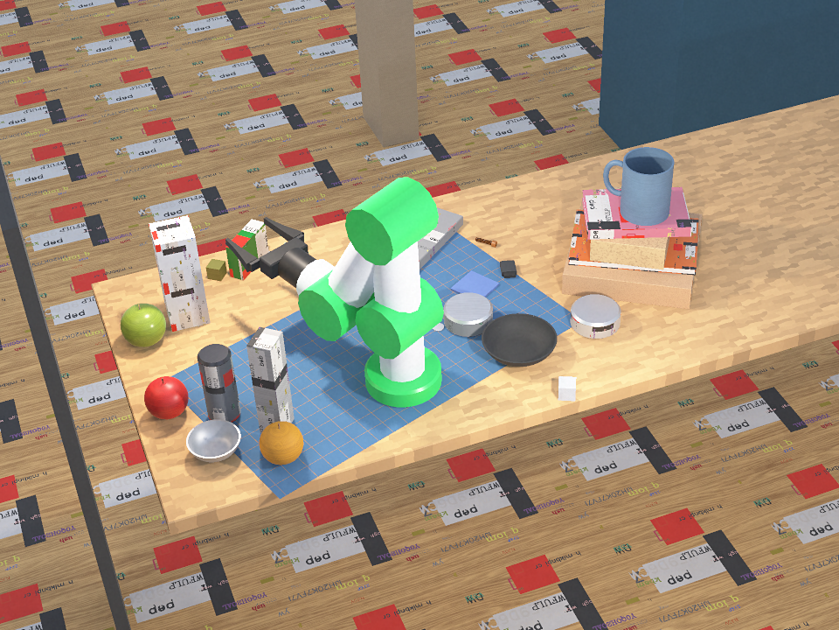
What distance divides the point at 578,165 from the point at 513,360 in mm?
596

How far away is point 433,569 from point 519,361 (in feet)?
2.899

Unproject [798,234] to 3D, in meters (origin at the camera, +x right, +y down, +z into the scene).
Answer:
(0.698, -0.147, 2.572)

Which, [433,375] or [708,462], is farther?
[708,462]

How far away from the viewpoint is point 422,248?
2.553m

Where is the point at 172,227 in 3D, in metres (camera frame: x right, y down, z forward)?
(-0.414, -0.146, 2.343)

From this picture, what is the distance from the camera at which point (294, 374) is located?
7.653 ft

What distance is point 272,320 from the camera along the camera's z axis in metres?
2.443

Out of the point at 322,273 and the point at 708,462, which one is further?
the point at 708,462

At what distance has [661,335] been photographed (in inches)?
93.45

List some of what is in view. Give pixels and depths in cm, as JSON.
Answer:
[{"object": "box", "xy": [180, 273], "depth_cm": 235.8}, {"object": "can", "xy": [595, 316], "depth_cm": 236.4}]

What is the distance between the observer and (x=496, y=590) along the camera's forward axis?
118.50 inches

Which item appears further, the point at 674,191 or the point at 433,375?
the point at 674,191

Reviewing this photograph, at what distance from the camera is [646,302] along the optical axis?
243.5 cm

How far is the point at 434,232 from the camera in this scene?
8.491 feet

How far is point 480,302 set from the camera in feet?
7.887

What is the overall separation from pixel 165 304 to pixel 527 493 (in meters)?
1.123

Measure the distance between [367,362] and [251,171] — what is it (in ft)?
6.827
